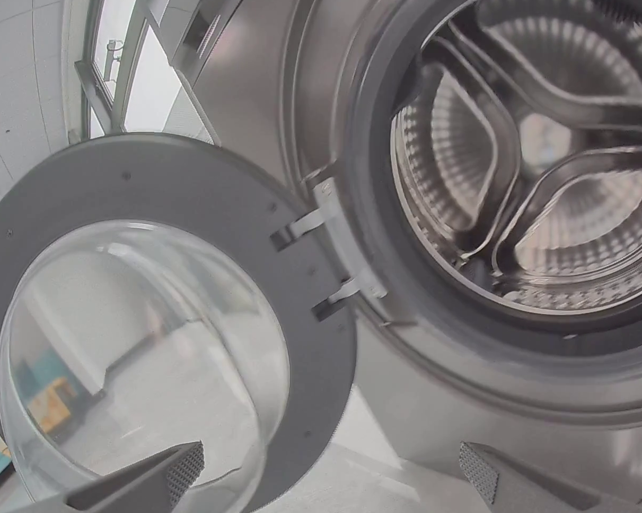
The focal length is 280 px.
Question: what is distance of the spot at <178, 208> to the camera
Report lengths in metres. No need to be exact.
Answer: 0.21

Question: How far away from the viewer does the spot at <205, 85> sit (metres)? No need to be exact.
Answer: 0.28

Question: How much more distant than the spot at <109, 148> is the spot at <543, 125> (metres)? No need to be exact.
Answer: 0.13

